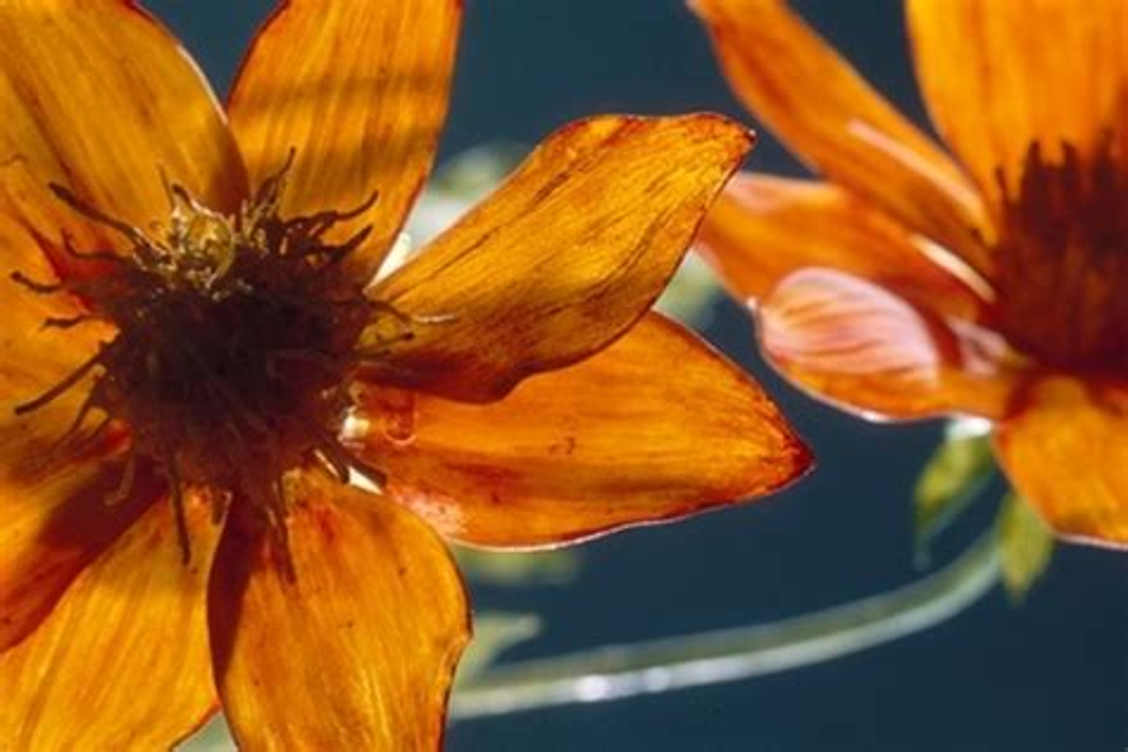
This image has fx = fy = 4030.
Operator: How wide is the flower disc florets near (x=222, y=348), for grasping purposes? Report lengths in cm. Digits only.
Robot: 1.6
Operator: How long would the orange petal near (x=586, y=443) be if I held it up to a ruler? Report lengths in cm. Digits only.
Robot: 1.8
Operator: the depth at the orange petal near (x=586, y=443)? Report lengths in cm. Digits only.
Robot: 17.4
